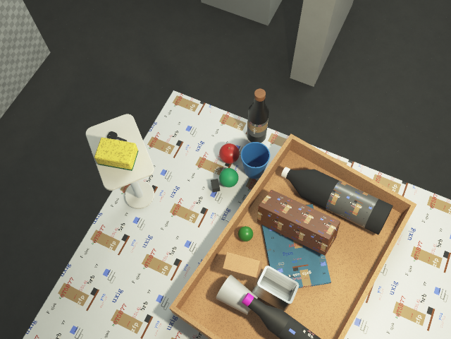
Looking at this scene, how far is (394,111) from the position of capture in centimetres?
261.9

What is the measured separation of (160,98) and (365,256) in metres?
1.629

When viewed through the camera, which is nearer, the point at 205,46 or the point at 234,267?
the point at 234,267

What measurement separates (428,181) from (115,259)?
67.10 inches

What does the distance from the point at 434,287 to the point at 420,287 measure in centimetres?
3.8

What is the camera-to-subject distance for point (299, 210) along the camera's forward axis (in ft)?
4.367

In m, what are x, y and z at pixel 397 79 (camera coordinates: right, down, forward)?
(0.940, -0.492, 2.704)

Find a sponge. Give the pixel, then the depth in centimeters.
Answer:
(116, 154), 114.5 centimeters

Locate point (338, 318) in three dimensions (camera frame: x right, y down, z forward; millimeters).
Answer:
(297, 391, 1296)

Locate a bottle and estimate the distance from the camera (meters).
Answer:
(340,198), 1.329 meters

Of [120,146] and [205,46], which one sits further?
[205,46]

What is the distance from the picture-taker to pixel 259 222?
1.382 metres

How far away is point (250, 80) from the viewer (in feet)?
8.916

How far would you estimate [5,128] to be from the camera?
261.3cm

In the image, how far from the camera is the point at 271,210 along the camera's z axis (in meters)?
1.330

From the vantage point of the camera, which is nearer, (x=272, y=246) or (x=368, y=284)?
(x=368, y=284)

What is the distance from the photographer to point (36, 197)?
244.3cm

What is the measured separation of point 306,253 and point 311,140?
1273mm

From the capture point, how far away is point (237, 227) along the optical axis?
1406mm
